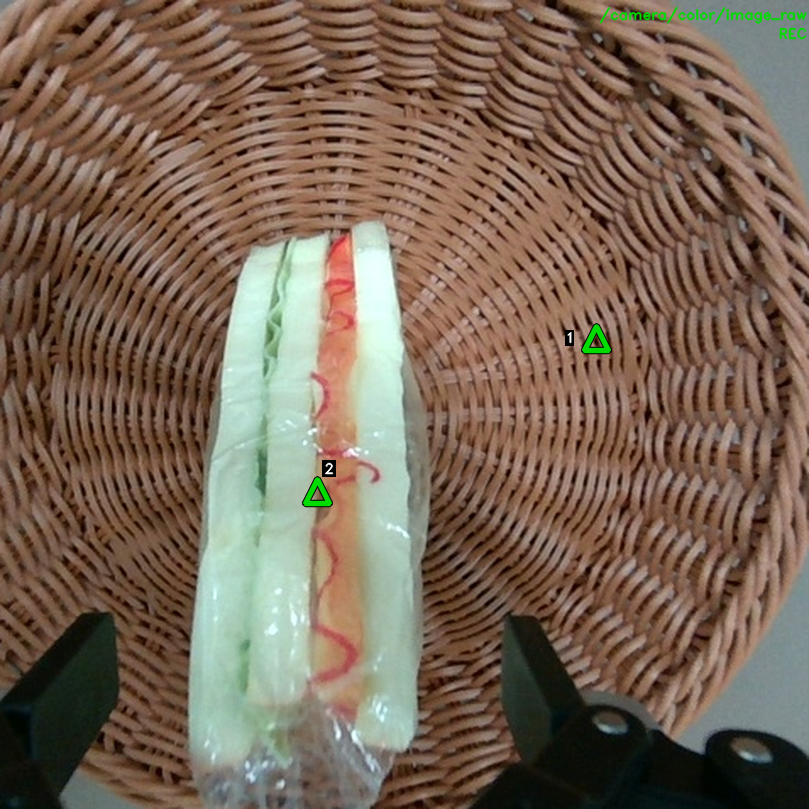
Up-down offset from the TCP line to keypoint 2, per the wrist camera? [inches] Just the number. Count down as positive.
-1.4
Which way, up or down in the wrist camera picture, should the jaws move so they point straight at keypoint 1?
up
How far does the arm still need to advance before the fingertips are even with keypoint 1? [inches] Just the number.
2.8
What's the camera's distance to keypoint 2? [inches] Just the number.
6.0
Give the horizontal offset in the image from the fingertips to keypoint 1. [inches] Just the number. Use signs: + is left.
-3.6
